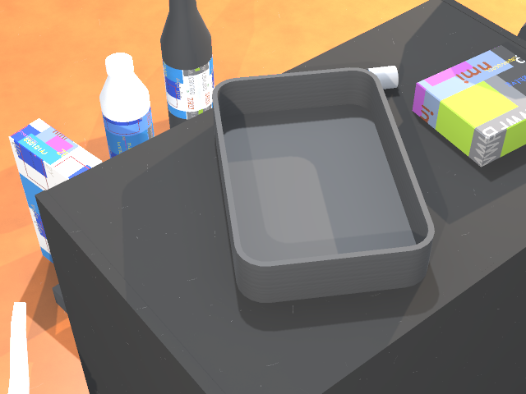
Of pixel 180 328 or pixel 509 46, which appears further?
pixel 509 46

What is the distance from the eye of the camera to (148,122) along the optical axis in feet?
3.313

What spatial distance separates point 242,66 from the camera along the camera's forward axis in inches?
47.94

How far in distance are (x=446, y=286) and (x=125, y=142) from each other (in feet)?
1.729

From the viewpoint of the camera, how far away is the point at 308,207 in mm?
629

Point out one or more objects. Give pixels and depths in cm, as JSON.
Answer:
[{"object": "tray", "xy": [317, 186], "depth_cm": 64.3}]

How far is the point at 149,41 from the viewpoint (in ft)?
4.137

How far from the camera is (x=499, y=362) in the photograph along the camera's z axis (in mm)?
720

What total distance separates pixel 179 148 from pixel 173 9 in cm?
35.3

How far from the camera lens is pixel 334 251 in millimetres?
599

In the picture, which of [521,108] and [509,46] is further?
[509,46]

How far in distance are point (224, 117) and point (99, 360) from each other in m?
0.228

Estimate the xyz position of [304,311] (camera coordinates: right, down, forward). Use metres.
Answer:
(0.027, 0.074, 0.567)

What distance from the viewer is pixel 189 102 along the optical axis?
1.057 meters

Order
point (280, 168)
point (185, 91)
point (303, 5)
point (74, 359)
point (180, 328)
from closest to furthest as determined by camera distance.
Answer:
point (180, 328) → point (280, 168) → point (74, 359) → point (185, 91) → point (303, 5)

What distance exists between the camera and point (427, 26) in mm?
791

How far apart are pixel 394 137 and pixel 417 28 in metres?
0.197

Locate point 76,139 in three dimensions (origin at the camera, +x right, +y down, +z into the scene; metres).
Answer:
(-0.236, -0.074, 1.113)
